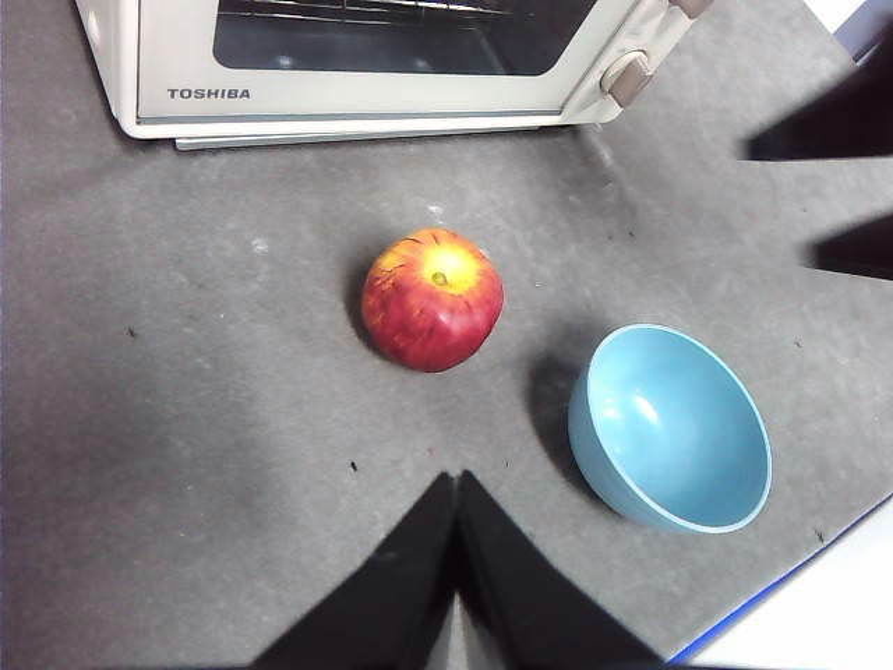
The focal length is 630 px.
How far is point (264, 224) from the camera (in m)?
0.370
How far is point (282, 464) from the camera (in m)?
0.307
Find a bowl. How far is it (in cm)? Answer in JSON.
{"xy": [670, 426], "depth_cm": 40.4}
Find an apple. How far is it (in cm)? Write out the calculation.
Location: (434, 300)
Edges: (378, 352), (480, 250)
Apparent size = √((480 - 378)² + (352 - 250)²) = 144 px
Physical size ≈ 7.8 cm
Distance from the camera = focal length · physical size / apparent size = 630 · 7.8 / 144 = 34.1 cm
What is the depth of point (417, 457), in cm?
33.8
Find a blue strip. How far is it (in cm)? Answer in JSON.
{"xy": [733, 619], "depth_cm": 37.1}
